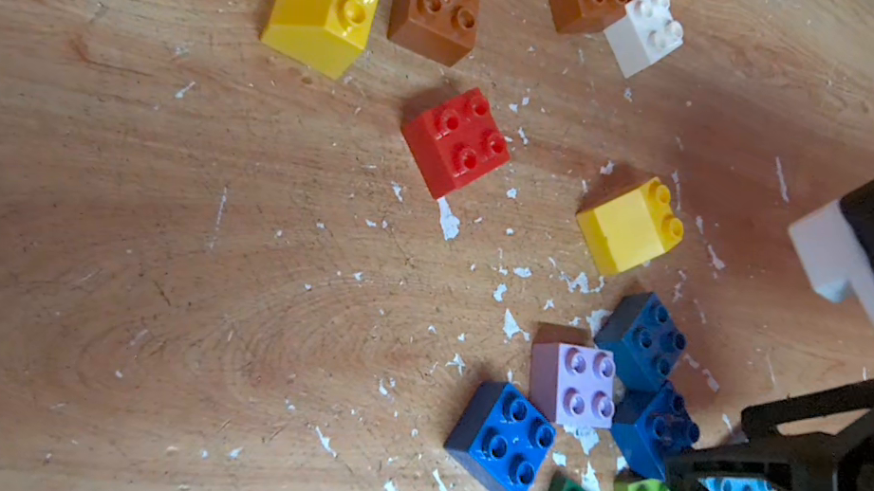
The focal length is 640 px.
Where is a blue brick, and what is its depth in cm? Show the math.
Position in the image: (504, 434)
Edges: (478, 480), (527, 399)
Apparent size = sqrt((527 - 478)^2 + (480 - 399)^2) = 95 px
Real size ≈ 3.6 cm
Depth = focal length * real size / apparent size = 640 * 3.6 / 95 = 24.3 cm
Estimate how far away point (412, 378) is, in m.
0.254
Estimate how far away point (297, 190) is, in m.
0.240
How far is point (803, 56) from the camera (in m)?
0.440
